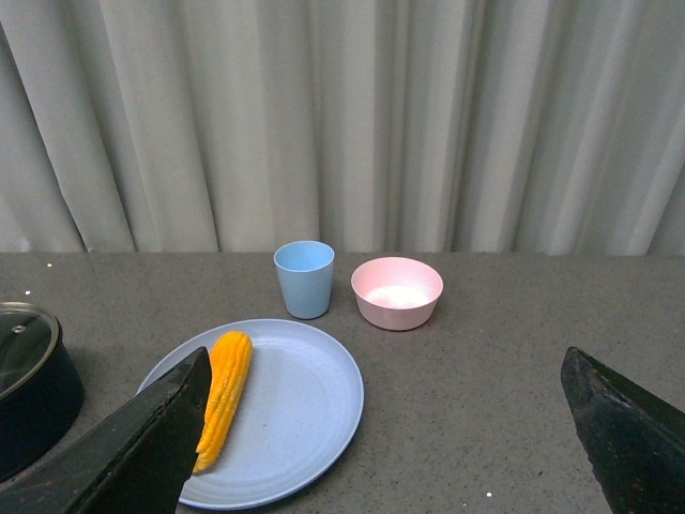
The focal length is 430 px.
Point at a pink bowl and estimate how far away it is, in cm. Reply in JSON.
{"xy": [398, 289], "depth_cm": 60.6}
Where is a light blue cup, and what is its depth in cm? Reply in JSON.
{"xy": [291, 261], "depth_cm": 57.1}
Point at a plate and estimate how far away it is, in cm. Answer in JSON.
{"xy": [298, 414], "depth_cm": 42.2}
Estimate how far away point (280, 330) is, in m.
0.508
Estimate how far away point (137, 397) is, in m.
0.076
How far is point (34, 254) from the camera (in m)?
0.714
